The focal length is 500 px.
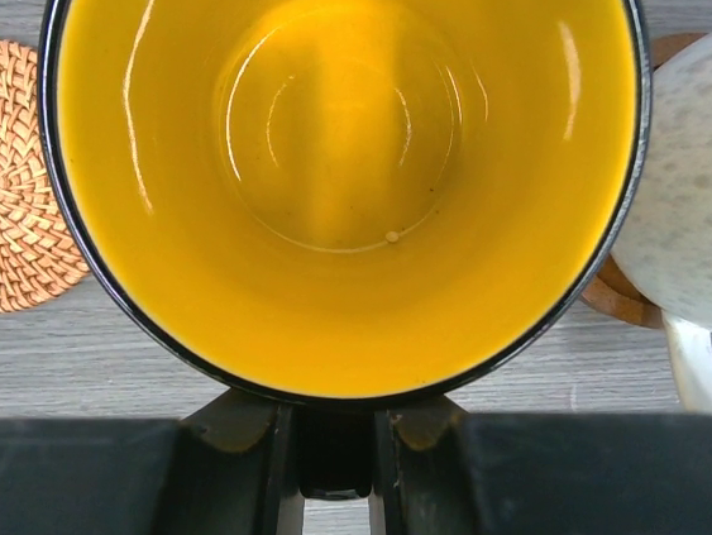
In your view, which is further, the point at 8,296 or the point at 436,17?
the point at 8,296

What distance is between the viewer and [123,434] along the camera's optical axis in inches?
1.43

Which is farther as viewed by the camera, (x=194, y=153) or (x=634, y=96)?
(x=194, y=153)

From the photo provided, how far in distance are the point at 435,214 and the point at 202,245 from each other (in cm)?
6.0

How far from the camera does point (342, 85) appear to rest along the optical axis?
5.22 inches

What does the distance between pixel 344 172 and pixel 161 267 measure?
0.064 metres

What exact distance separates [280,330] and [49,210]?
0.133m

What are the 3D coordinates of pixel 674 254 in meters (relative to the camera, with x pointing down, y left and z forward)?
(-0.003, -0.086, 0.136)

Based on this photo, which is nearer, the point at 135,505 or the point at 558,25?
the point at 135,505

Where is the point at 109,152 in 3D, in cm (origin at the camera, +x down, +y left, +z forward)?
(-2.0, 4.2, 8.4)

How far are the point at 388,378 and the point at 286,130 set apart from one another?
0.264 feet

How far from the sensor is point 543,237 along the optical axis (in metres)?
0.088

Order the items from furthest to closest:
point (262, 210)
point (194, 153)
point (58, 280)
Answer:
point (58, 280) → point (262, 210) → point (194, 153)

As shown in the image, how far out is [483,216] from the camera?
107mm

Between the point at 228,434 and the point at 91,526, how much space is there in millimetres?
38

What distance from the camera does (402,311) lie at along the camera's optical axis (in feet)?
0.317

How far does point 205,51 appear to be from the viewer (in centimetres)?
11.0

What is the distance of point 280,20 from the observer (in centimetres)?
12.4

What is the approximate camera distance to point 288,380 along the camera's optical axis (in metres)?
0.081

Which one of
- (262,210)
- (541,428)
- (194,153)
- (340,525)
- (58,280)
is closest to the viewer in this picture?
(541,428)

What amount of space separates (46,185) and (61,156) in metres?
0.122

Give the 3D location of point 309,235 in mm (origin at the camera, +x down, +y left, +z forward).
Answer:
(-9, 13, 136)

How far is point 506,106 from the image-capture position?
0.349 feet
